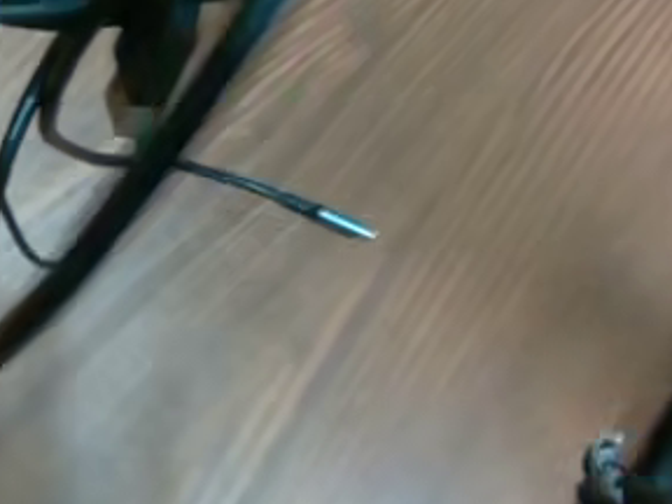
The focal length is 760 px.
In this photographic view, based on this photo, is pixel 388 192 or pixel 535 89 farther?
pixel 535 89

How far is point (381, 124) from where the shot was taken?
0.483 meters

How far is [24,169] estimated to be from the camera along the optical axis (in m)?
0.387

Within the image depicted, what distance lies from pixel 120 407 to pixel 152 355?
0.103 ft

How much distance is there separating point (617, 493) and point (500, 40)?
482 mm

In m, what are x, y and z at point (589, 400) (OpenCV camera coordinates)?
(0.155, 0.092, 0.502)

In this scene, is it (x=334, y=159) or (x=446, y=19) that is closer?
(x=334, y=159)

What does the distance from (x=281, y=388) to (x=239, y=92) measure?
17.5 centimetres

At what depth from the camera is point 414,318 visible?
464 millimetres

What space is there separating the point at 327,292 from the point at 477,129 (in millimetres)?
157

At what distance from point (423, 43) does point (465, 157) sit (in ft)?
0.267

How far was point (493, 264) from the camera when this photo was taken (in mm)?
495

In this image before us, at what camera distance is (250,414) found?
0.412 m

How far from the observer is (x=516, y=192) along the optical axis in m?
0.514

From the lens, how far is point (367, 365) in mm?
446

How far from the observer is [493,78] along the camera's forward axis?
52.7 cm

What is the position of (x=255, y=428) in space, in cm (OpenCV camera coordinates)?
(-4.5, 9.5, 41.2)

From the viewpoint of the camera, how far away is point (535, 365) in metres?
0.492

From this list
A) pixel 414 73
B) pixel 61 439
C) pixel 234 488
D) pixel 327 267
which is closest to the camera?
pixel 61 439

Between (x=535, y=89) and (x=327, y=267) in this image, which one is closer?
(x=327, y=267)

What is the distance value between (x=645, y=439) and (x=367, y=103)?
276 millimetres

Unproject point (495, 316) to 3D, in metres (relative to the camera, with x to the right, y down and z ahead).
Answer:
(0.096, 0.039, 0.488)

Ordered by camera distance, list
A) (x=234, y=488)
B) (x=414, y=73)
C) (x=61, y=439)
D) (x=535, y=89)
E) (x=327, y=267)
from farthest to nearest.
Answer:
(x=535, y=89) → (x=414, y=73) → (x=327, y=267) → (x=234, y=488) → (x=61, y=439)
